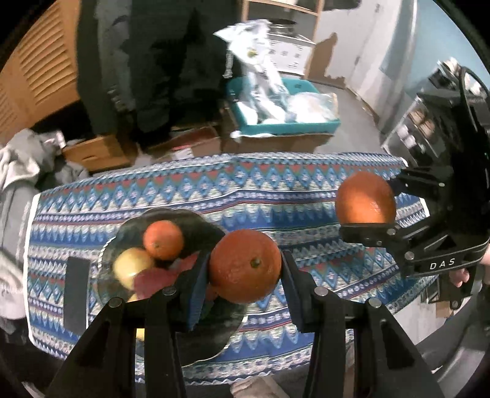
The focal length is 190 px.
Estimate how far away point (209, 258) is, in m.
0.105
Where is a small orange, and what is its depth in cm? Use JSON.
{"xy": [162, 238], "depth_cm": 25.1}
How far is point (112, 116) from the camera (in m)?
0.417
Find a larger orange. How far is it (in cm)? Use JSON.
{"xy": [245, 259], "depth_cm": 9.2}
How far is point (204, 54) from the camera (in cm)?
38.7
